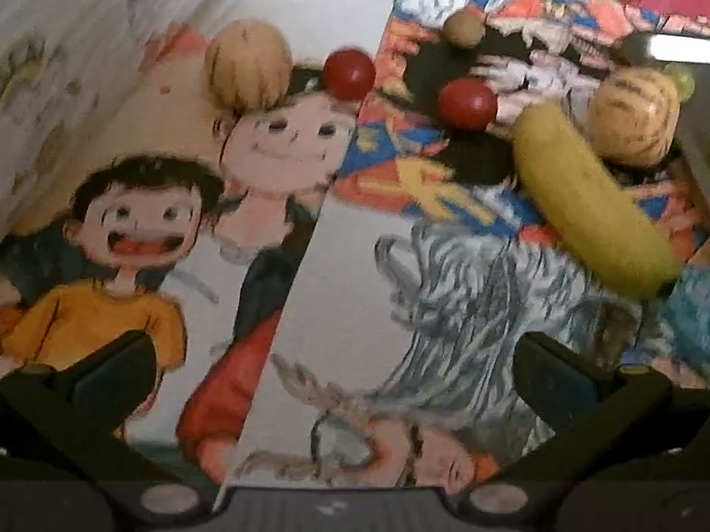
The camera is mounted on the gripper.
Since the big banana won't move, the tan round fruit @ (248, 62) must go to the right in the image to meet it.
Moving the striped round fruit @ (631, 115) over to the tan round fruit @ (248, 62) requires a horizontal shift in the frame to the left.
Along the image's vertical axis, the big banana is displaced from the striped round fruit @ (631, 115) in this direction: down.
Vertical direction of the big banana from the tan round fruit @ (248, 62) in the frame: down
